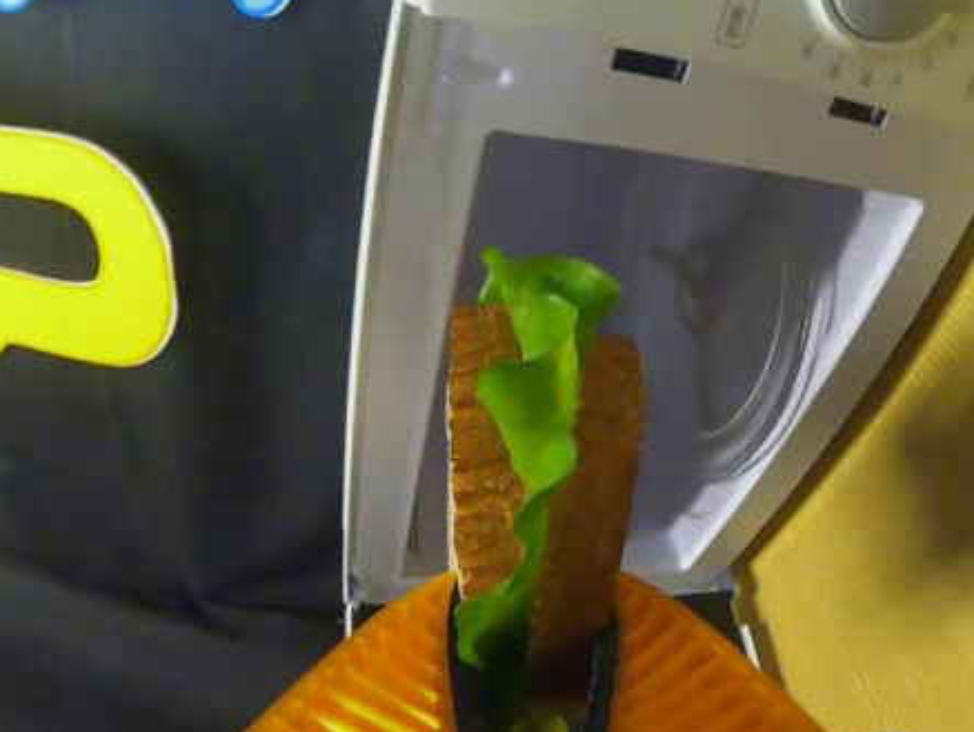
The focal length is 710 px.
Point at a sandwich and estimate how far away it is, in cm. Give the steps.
Location: (539, 370)
Opposite edges: (450, 503), (630, 503)
Apparent size = 630 − 450 = 180 px
Physical size ≈ 3.1 cm
Distance from the camera = focal length × physical size ÷ apparent size = 710 × 3.1 ÷ 180 = 12.2 cm
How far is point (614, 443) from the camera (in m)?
0.115
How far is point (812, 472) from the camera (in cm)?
37.4
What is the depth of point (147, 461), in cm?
70.7
